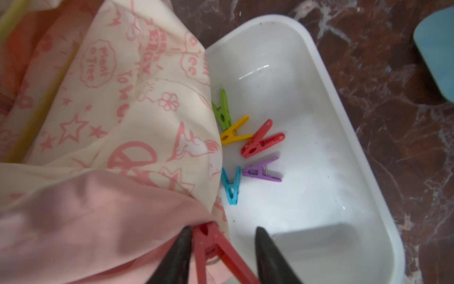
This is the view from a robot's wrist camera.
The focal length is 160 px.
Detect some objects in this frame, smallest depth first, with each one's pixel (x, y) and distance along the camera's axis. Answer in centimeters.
white plastic tub: [329, 216]; 17.4 cm
purple clothespin: [260, 167]; 20.3 cm
yellow clothespin: [228, 136]; 21.9 cm
blue clothespin: [231, 190]; 22.1 cm
green clothespin: [223, 117]; 22.7 cm

